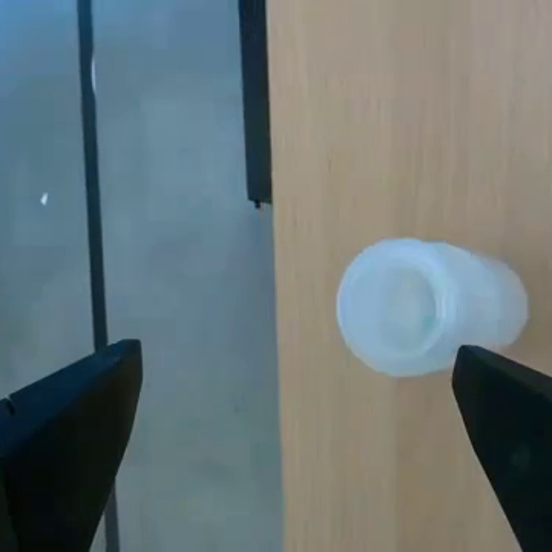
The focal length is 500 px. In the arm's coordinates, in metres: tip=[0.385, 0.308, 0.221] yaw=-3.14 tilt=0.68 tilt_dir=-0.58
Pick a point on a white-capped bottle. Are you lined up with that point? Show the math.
White-capped bottle: pixel (430, 308)
Where the gripper would land if it went straight down: (336, 356)
Gap right in the image ≈ 0.024 m
Gap up in the image ≈ 0.013 m
Image right, in the arm's axes = (cos(yaw), sin(yaw)) = (cos(-3.14), sin(-3.14)) = (-1.000, -0.002)
Image up, in the arm's axes = (-sin(yaw), cos(yaw)) = (0.002, -1.000)
Move = gap right × image right + gap up × image up = 0.024 × (-1.000, -0.002) + 0.013 × (0.002, -1.000) = (-0.024, -0.013) m
Goal = tip + move = (0.385, 0.308) + (-0.024, -0.013) = (0.361, 0.295) m
Distance to move = √((-0.024)² + (-0.013)²) = 0.027 m
Lined up (within 0.02 m)? 0.027 ≥ 0.02, so no
